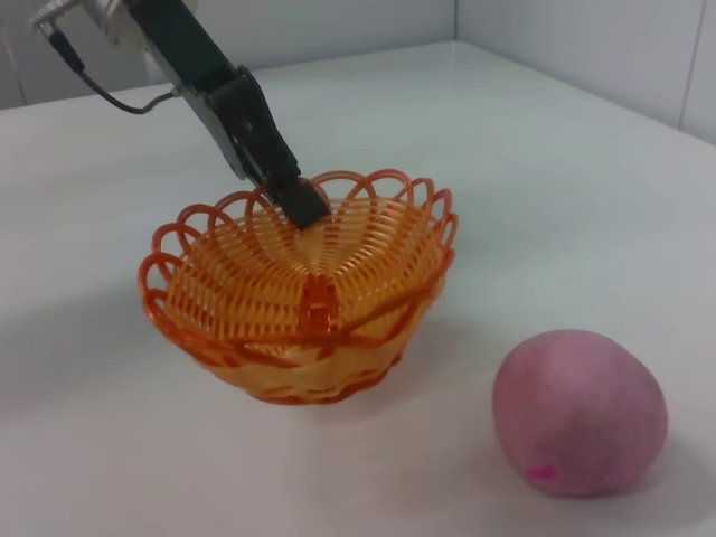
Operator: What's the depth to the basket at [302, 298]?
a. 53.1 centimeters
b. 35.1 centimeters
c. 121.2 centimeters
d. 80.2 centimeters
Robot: b. 35.1 centimeters
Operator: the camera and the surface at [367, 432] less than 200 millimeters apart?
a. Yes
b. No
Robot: b. No
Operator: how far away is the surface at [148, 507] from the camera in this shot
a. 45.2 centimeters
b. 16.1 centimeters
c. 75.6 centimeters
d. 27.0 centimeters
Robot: d. 27.0 centimeters
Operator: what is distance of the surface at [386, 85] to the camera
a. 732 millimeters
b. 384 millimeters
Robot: a. 732 millimeters
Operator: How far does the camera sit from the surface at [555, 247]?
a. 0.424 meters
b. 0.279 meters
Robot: a. 0.424 meters
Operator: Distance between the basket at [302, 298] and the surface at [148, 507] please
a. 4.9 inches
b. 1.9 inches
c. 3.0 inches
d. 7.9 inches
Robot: a. 4.9 inches
